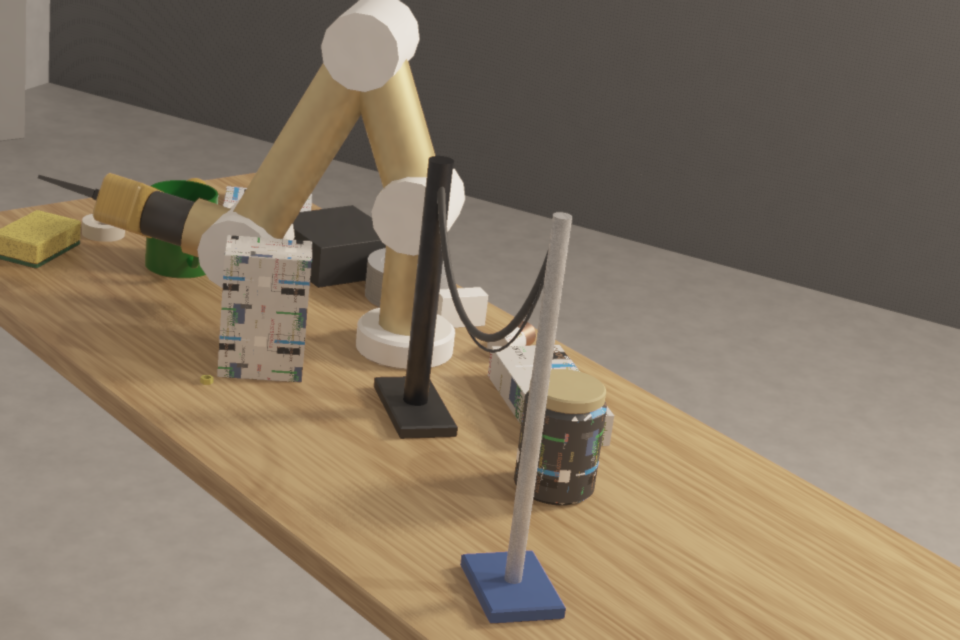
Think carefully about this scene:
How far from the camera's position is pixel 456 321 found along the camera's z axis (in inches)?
89.92

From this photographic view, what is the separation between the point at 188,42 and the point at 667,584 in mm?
3927

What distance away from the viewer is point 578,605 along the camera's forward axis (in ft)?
5.64

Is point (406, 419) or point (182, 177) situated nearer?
point (406, 419)

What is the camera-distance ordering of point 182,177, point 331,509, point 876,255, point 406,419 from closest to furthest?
point 331,509, point 406,419, point 876,255, point 182,177

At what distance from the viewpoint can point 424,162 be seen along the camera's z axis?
6.859ft

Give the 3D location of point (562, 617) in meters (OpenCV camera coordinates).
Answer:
(0.077, 0.276, 1.691)

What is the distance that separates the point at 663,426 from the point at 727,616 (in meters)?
0.40

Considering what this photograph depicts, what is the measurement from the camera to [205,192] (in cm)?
237.2

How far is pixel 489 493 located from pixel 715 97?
2.98m

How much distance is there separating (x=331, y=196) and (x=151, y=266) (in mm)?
2686

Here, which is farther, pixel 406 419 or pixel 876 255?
pixel 876 255

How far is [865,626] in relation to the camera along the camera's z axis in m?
1.74

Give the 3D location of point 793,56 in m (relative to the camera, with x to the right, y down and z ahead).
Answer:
(0.791, -0.665, 4.593)

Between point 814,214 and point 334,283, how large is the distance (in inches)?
101.12

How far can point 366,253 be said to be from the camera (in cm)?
237.9

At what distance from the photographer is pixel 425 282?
197.9 centimetres

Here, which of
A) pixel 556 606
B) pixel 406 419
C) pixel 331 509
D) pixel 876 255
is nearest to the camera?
pixel 556 606

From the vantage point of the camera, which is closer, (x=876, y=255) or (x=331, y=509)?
(x=331, y=509)

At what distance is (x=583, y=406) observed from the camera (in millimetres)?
1849

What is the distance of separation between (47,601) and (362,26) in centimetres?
143.0

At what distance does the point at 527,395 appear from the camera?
1.89 metres

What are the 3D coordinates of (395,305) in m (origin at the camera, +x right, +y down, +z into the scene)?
(-0.100, -0.017, 2.150)
